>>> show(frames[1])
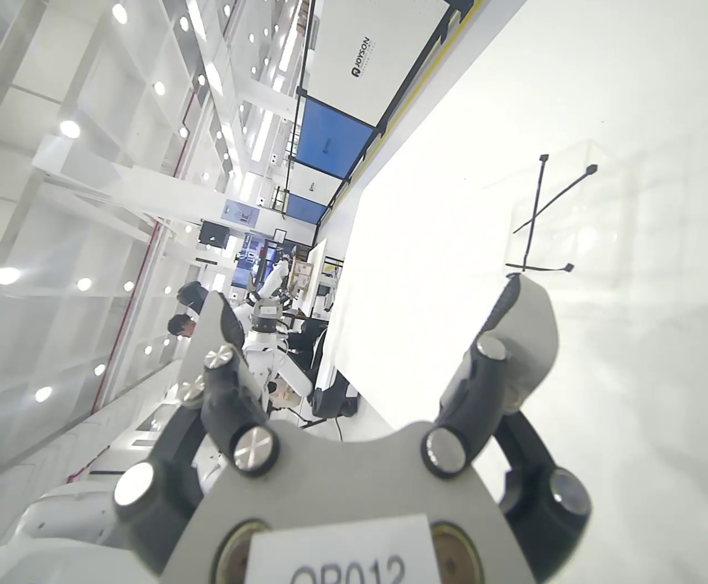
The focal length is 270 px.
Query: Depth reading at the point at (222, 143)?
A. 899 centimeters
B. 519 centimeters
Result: B
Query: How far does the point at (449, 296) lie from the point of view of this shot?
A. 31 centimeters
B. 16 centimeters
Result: A
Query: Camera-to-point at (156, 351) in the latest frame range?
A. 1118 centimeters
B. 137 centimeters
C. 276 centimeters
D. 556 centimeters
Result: D
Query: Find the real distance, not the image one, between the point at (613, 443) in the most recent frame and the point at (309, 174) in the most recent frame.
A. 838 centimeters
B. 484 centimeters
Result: B
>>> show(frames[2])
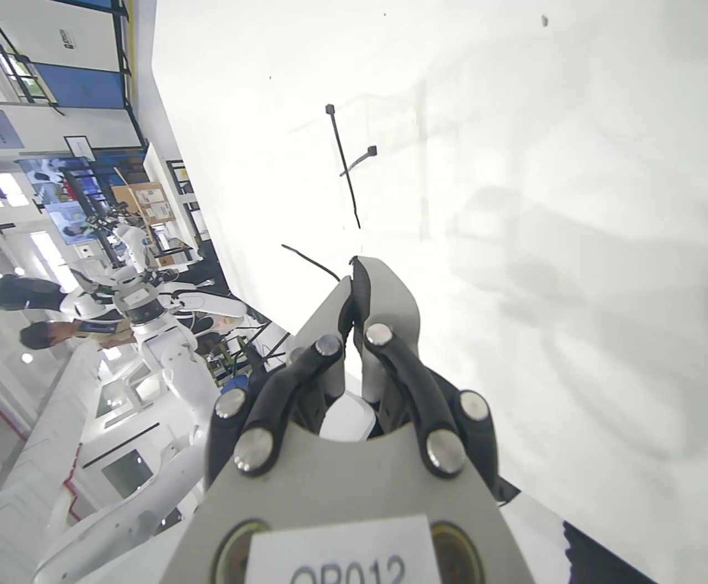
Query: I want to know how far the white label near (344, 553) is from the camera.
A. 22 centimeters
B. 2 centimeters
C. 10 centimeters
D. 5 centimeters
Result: D
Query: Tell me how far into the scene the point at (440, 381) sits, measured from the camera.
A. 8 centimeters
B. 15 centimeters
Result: A
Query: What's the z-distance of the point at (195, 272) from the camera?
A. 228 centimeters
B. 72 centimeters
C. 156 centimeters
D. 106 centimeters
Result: A
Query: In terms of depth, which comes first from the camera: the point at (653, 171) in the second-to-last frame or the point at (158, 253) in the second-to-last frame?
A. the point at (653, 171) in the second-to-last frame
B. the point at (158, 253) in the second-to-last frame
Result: A
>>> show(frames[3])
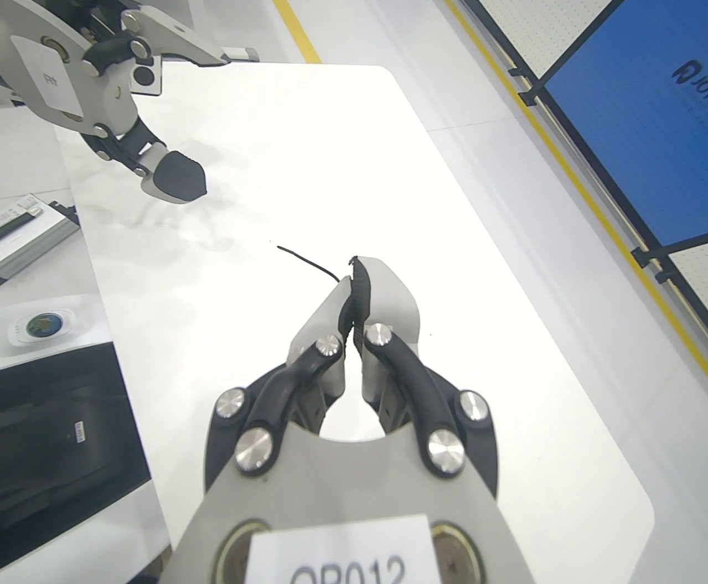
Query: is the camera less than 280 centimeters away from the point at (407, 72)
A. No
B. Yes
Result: B
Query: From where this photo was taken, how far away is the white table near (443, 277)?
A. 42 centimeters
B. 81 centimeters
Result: A
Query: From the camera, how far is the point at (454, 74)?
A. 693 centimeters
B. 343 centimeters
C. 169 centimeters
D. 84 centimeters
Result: C
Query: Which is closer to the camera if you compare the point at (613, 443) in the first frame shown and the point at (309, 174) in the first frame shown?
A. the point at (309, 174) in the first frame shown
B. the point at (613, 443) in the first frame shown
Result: B
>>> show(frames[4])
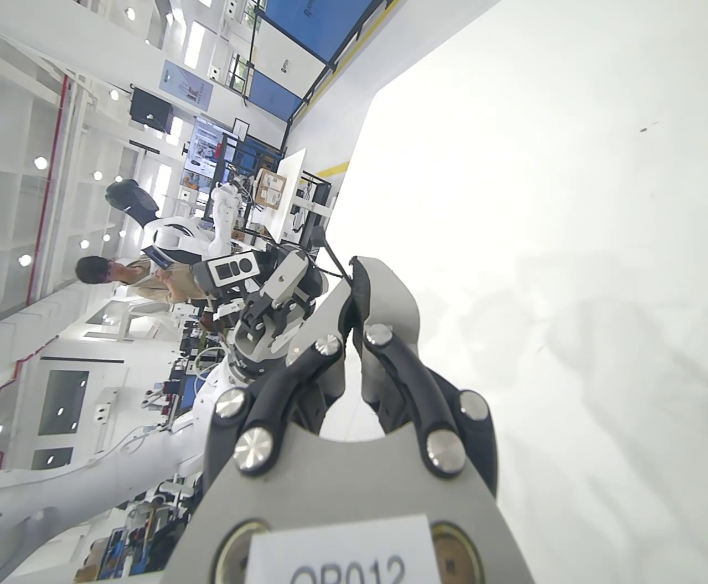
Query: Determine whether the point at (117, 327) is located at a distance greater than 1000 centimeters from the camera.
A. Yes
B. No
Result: B
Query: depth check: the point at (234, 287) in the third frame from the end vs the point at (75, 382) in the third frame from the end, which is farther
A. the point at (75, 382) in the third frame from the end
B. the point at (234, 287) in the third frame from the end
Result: A
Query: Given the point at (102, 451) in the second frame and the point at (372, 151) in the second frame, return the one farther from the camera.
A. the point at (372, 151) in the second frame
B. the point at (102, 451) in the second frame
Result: B
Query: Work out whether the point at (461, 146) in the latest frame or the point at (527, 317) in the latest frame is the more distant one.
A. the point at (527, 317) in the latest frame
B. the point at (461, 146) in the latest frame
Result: B
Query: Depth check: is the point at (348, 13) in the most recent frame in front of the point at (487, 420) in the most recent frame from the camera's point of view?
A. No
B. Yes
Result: A
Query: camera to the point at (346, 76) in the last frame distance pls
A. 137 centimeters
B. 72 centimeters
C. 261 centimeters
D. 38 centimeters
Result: C
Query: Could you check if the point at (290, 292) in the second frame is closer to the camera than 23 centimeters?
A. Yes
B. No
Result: B
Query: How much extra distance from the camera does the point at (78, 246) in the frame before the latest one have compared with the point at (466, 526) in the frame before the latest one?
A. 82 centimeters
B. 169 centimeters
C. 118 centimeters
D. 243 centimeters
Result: A
